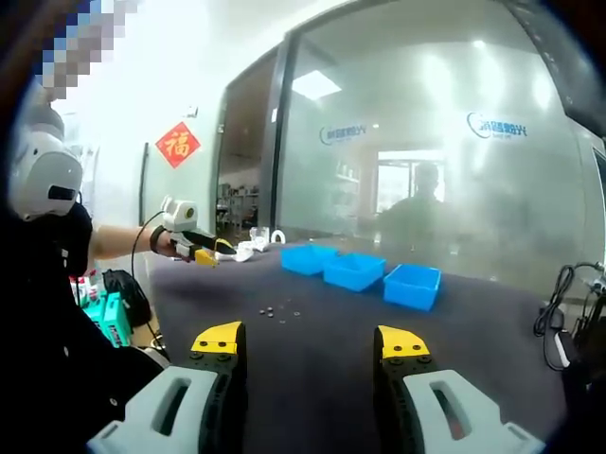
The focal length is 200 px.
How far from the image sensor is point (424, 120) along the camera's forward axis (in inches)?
22.15

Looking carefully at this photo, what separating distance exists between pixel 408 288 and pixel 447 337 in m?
0.14

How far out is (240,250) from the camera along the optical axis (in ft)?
2.13

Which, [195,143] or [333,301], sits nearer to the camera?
[333,301]

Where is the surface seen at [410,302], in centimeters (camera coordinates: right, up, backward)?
(20.0, -14.3, -36.4)

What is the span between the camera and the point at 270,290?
434mm

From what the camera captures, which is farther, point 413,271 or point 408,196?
point 408,196

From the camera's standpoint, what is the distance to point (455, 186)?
1.738ft

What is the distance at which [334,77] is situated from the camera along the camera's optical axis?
0.78 meters

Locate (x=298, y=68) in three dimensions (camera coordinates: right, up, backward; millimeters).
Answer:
(-92, 1011, -920)

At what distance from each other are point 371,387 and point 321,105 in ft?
3.46

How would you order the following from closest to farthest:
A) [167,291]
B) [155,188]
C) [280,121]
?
[167,291] → [280,121] → [155,188]

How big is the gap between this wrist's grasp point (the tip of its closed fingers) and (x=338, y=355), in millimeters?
150

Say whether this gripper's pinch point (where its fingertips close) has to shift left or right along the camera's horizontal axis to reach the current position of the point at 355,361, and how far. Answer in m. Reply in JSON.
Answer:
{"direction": "right", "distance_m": 0.042}

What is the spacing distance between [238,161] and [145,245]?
1.45 m

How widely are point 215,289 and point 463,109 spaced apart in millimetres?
941

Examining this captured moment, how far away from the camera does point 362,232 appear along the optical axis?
78.1 centimetres

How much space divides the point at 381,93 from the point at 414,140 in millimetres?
264

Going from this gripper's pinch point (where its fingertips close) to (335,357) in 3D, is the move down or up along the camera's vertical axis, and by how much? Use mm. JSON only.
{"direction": "down", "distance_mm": 107}

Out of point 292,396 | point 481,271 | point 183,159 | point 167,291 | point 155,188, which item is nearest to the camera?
point 292,396

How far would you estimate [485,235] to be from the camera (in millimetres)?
474

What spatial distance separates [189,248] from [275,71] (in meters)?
1.29

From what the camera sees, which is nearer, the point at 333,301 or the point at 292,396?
the point at 292,396

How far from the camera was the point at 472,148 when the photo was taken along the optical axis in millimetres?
467

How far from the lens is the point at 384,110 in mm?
654

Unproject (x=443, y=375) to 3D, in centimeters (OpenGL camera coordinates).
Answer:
(5.0, -5.5, -5.1)

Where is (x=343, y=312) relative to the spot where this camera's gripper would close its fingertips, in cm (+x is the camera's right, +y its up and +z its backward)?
(4.4, -9.3, -22.6)
